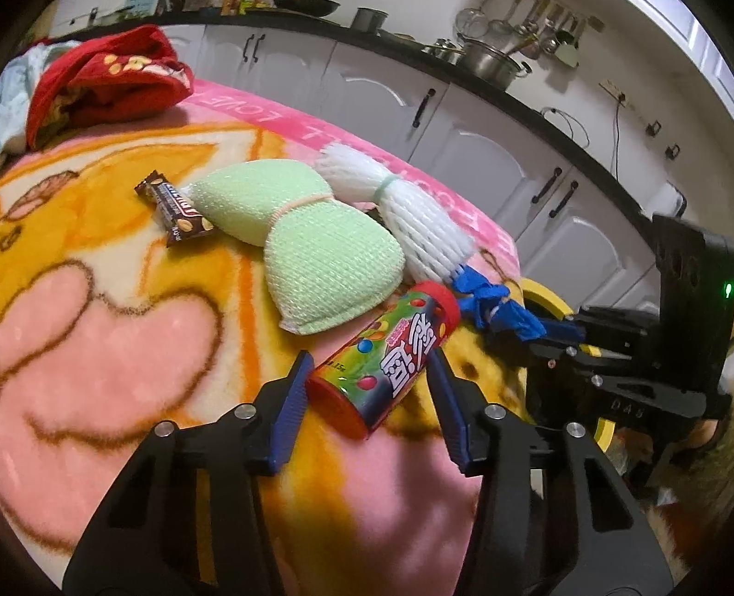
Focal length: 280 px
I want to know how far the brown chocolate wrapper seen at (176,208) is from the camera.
Depth: 129 mm.
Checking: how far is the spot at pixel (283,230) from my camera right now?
Roughly 125 mm from the viewpoint.
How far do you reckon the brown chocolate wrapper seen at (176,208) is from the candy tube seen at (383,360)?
139 mm
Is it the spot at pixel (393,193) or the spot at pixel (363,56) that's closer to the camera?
That's the spot at pixel (393,193).
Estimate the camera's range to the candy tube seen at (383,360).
Close to 107 mm.
